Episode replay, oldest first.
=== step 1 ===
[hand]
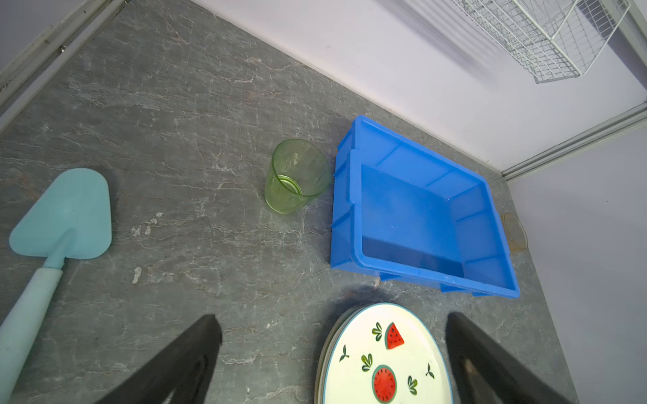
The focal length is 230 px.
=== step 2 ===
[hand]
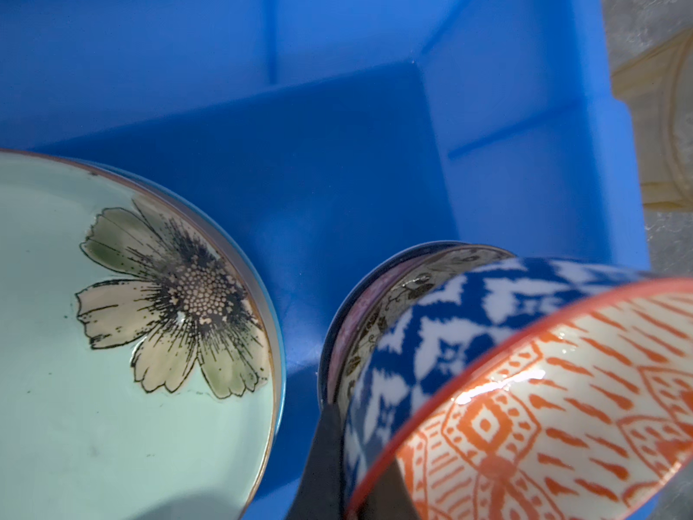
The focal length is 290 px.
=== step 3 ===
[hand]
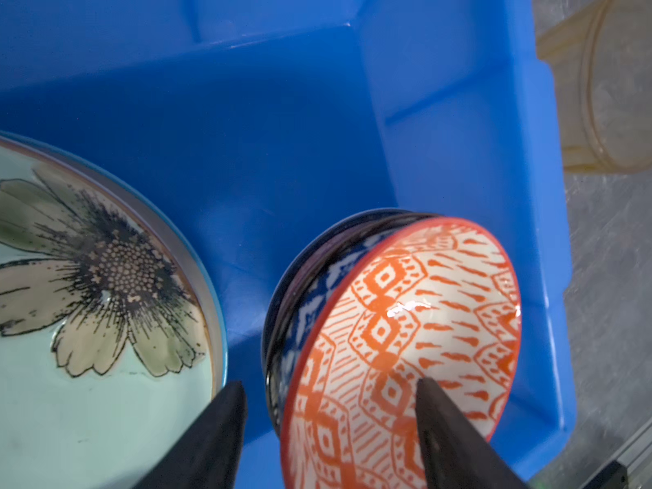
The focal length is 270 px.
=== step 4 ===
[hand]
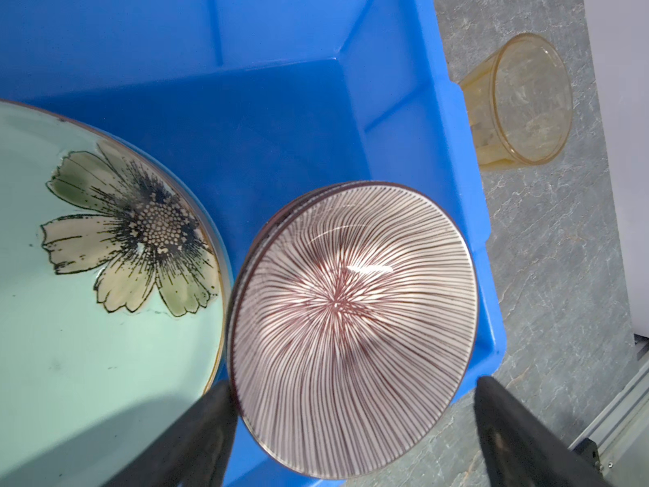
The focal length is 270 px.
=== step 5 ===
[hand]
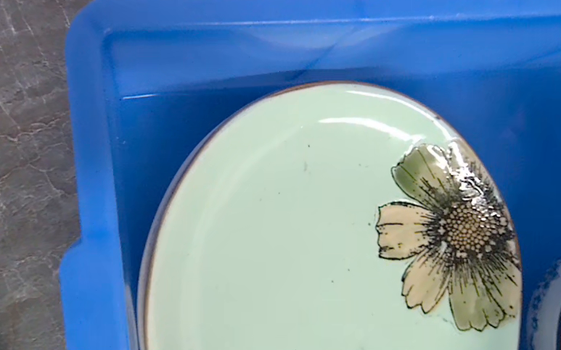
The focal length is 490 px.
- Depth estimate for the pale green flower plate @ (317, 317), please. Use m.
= 0.248
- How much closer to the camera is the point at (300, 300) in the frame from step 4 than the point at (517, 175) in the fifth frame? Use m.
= 0.185
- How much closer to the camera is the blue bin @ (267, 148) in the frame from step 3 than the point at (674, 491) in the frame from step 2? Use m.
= 0.127
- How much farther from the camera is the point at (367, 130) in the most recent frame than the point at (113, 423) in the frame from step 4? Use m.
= 0.087
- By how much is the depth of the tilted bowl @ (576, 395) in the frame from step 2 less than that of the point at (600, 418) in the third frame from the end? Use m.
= 0.220
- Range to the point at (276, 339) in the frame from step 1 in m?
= 0.296
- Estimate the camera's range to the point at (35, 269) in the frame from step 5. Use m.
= 0.238
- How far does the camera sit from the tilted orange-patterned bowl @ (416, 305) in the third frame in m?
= 0.148
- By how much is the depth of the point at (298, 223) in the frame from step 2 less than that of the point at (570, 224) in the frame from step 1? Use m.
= 0.489
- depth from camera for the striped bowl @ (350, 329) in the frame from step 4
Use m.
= 0.155
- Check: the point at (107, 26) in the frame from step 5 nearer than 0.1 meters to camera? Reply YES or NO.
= NO
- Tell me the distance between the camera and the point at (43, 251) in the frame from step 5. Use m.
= 0.239
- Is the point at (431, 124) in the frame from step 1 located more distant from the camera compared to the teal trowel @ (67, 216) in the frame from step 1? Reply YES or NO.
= YES
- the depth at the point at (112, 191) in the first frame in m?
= 0.275
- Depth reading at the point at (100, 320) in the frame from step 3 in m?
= 0.124
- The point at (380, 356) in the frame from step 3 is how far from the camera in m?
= 0.151
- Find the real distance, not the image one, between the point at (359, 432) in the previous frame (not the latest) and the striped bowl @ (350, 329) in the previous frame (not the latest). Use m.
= 0.046
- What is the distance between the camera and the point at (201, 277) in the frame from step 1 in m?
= 0.284
